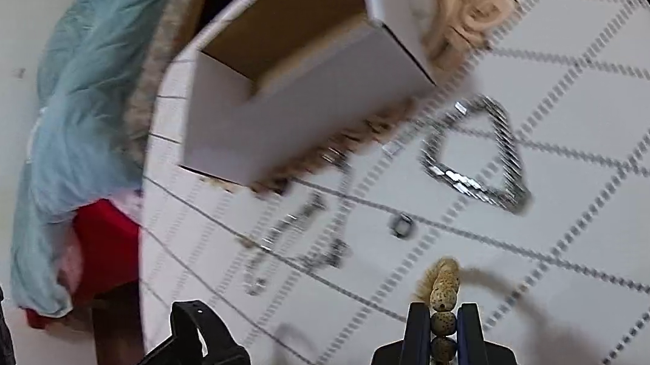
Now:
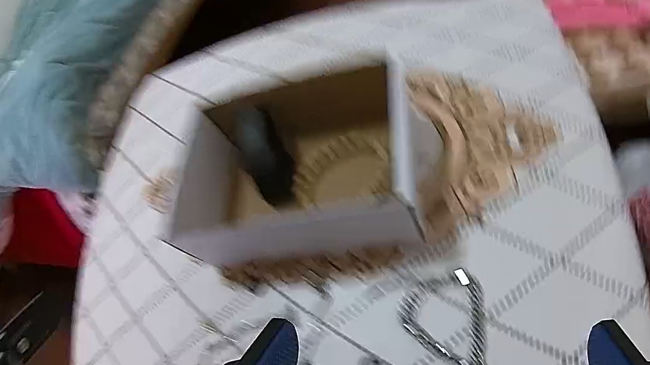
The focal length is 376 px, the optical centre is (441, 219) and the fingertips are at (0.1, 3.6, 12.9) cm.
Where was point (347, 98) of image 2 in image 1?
out of view
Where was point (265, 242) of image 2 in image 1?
[275, 131]
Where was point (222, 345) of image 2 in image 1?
[261, 257]
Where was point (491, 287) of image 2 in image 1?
[514, 106]
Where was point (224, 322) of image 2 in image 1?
[260, 234]
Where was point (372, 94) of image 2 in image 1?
out of view
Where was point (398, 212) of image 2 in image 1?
[376, 36]
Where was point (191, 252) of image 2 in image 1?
[216, 173]
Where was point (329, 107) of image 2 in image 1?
[315, 1]
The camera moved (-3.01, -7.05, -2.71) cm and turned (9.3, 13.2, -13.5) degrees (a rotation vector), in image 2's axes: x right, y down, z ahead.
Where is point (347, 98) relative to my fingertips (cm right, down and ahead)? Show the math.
In image 1: out of view, so can't triangulate
Depth ≈ 28.0 cm
Right of the camera ≈ -7.4 cm
Down from the camera ≈ -9.5 cm
From the fingertips = (right, down, depth) − fingertips = (-7.4, -9.5, 28.0) − (0.1, 3.6, 12.9) = (-7.5, -13.1, 15.1) cm
Between the fingers? no
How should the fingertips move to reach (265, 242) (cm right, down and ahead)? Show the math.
In image 1: (275, 131)
Lens distortion: too large to triangulate
Depth ≈ 23.0 cm
Right of the camera ≈ -11.7 cm
Down from the camera ≈ 1.5 cm
From the fingertips = (right, down, depth) − fingertips = (-11.7, 1.5, 23.0) − (0.1, 3.6, 12.9) = (-11.8, -2.1, 10.1) cm
Between the fingers? no
